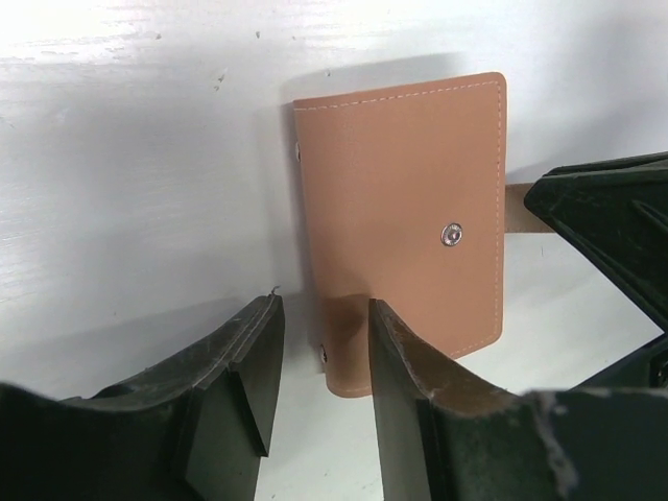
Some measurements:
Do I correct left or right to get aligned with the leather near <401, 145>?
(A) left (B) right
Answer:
B
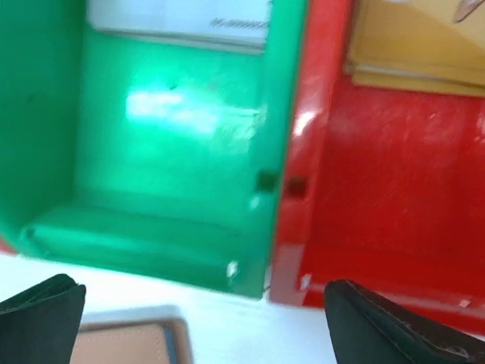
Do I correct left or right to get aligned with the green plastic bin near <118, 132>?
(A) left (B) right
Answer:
A
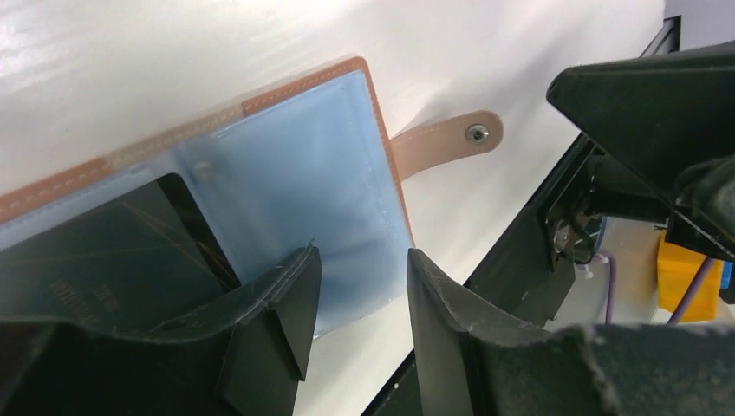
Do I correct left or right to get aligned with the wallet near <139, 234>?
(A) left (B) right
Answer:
A
